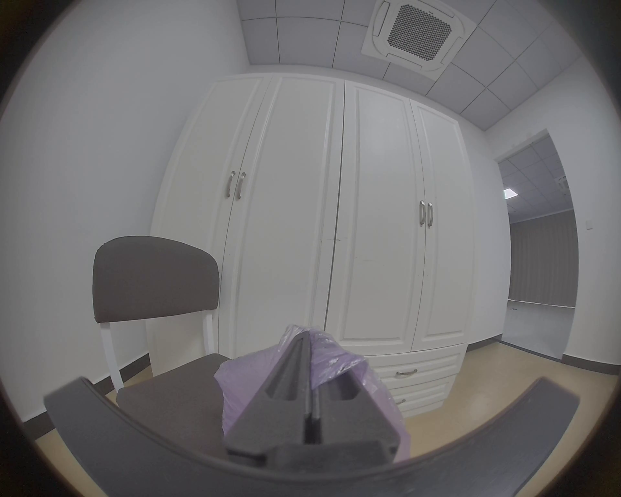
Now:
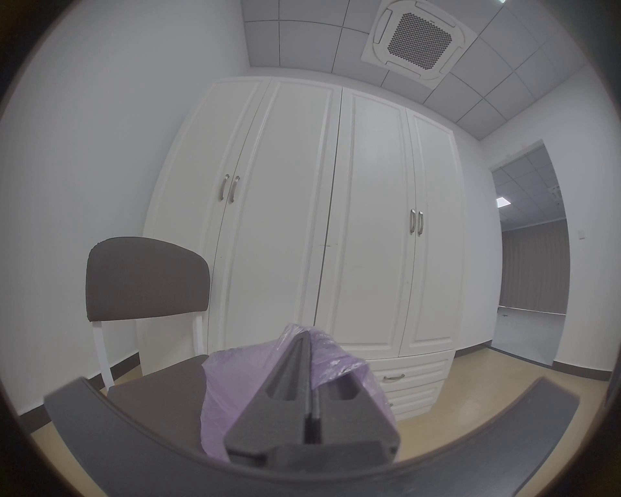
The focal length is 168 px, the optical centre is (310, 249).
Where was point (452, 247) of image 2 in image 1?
[462, 239]
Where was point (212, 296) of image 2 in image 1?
[221, 295]
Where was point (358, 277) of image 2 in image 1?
[369, 271]
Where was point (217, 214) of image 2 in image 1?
[224, 211]
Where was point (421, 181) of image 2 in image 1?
[428, 172]
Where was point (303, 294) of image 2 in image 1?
[314, 290]
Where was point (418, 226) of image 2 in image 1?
[427, 217]
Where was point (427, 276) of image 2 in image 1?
[438, 268]
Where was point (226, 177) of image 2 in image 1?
[232, 174]
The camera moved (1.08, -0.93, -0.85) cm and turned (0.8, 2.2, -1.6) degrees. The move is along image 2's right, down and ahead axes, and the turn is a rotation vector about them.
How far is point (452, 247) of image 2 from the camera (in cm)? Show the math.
Match in image 1: (462, 239)
Lens distortion: too large to triangulate
Depth: about 67.8 cm
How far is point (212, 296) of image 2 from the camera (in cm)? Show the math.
Match in image 1: (221, 295)
Lens distortion: too large to triangulate
Depth: about 55.5 cm
